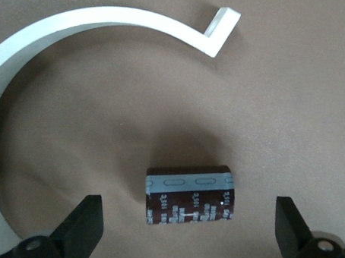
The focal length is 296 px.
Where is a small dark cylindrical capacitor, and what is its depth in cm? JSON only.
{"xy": [188, 195], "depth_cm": 14.3}
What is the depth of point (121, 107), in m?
0.157
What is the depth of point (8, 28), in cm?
14.3
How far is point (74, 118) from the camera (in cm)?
15.4
